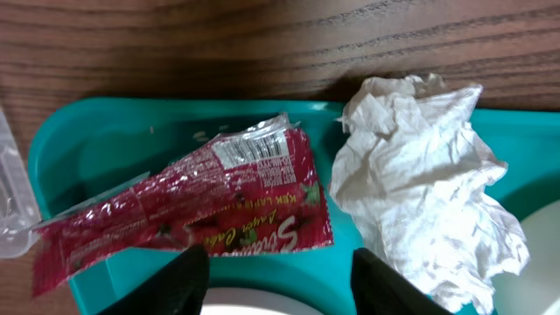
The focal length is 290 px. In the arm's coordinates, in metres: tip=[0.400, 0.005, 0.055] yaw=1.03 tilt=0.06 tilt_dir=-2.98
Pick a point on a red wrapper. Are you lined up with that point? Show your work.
Red wrapper: at (234, 200)
Going straight down, the gripper lands at: (283, 192)
Gap right in the image: about -0.024 m
Gap up in the image: about -0.005 m
Image right, in the arm's axes = (cos(yaw), sin(yaw)) = (cos(1.03), sin(1.03)) = (0.515, 0.857)
Image up, in the arm's axes = (-sin(yaw), cos(yaw)) = (-0.857, 0.515)
Move = gap right * image right + gap up * image up = -0.024 * (0.515, 0.857) + (-0.005) * (-0.857, 0.515) = (-0.008, -0.023) m
Target = tip + move = (0.400, 0.005) + (-0.008, -0.023) = (0.392, -0.018) m
Distance to move = sqrt((-0.008)^2 + (-0.023)^2) = 0.024 m
Lined up (within 0.02 m)? 0.024 >= 0.02, so no
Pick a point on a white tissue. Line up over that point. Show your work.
White tissue: at (416, 165)
Going straight down, the gripper lands at: (283, 192)
Gap right in the image: about 0.048 m
Gap up in the image: about 0.027 m
Image right, in the arm's axes = (cos(yaw), sin(yaw)) = (cos(1.03), sin(1.03)) = (0.515, 0.857)
Image up, in the arm's axes = (-sin(yaw), cos(yaw)) = (-0.857, 0.515)
Move = gap right * image right + gap up * image up = 0.048 * (0.515, 0.857) + 0.027 * (-0.857, 0.515) = (0.002, 0.055) m
Target = tip + move = (0.400, 0.005) + (0.002, 0.055) = (0.402, 0.060) m
Distance to move = sqrt(0.002^2 + 0.055^2) = 0.055 m
Already lined up (within 0.02 m)? 0.055 >= 0.02, so no
